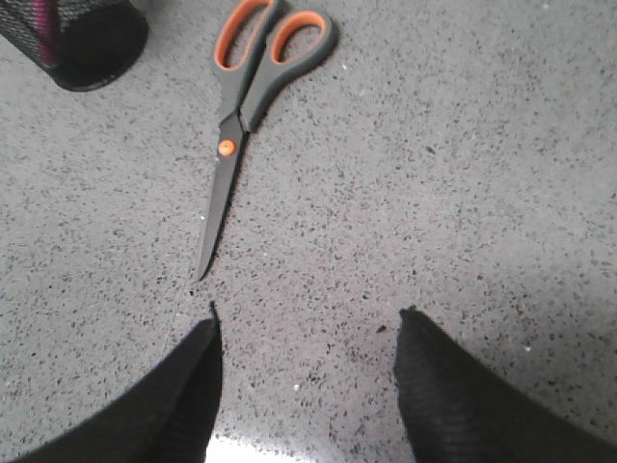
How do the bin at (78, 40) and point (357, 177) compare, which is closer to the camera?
point (357, 177)
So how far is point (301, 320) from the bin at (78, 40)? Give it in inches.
9.5 inches
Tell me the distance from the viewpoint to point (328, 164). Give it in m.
0.272 meters
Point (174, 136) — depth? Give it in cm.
30.8 centimeters
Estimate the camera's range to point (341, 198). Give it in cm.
26.2 centimeters
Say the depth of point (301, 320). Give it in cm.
24.1 centimeters
